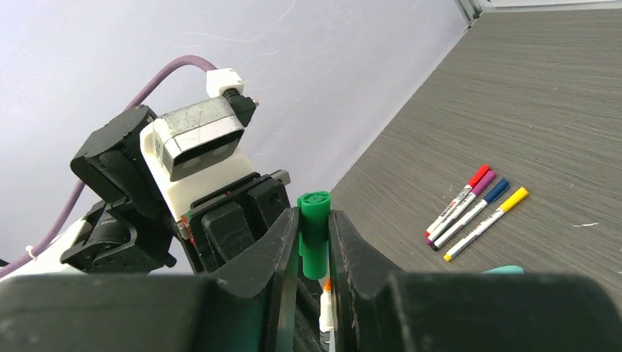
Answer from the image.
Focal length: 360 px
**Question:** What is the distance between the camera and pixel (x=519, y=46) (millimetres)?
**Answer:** About 612mm.

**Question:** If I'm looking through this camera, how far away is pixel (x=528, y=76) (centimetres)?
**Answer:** I'd say 56.4cm.

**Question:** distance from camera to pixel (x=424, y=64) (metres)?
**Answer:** It's 0.800m away.

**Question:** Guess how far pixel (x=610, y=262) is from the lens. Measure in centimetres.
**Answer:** It's about 35.7cm away.

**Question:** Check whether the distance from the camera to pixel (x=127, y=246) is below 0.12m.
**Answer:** No

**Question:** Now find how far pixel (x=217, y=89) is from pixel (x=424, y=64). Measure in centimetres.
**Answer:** Estimated: 69.2cm.

